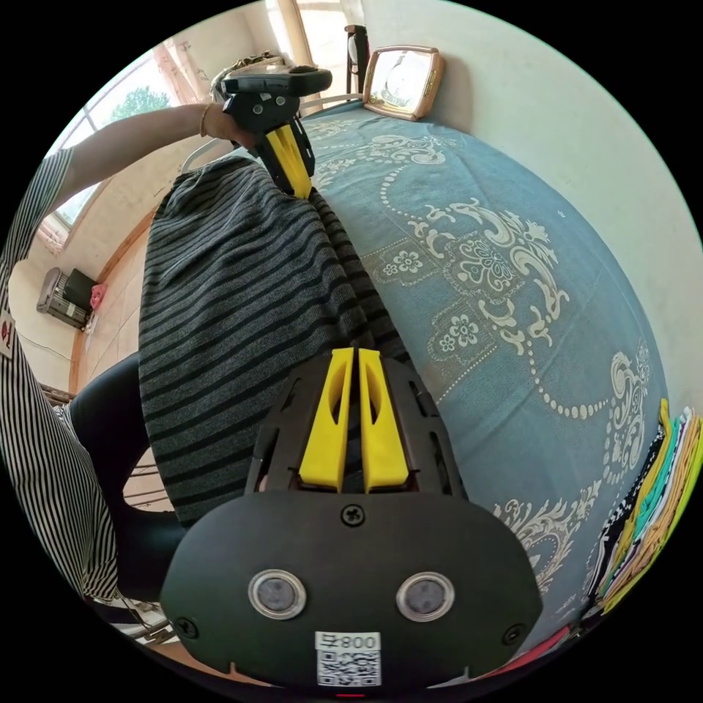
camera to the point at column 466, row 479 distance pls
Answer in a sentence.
Judging by eye, the point at column 466, row 479 is 164 mm from the camera.
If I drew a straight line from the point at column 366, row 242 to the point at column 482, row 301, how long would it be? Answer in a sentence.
The point at column 366, row 242 and the point at column 482, row 301 are 173 mm apart.
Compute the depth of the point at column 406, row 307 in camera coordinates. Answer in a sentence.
Measured from the camera, the point at column 406, row 307 is 225 mm away.
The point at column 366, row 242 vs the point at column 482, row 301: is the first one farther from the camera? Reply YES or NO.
YES.
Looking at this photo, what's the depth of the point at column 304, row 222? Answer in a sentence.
The point at column 304, row 222 is at a depth of 215 mm.
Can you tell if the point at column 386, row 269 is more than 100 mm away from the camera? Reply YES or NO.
YES.
